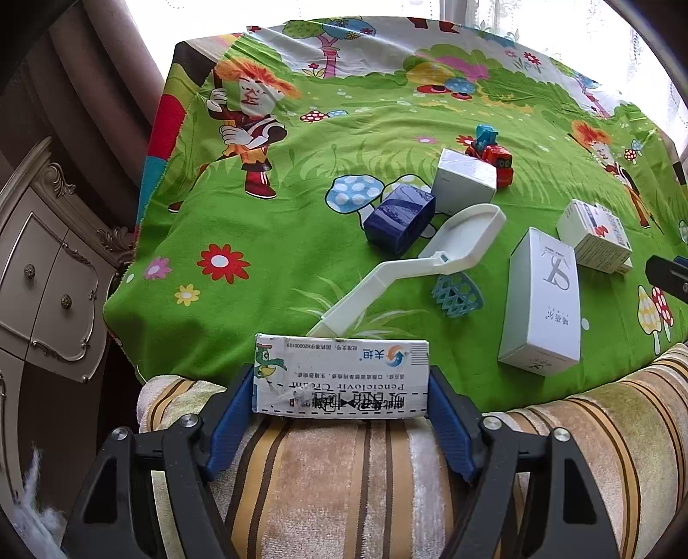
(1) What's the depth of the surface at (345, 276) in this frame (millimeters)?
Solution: ~167 mm
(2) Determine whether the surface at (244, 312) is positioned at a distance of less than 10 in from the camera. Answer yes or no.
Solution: yes
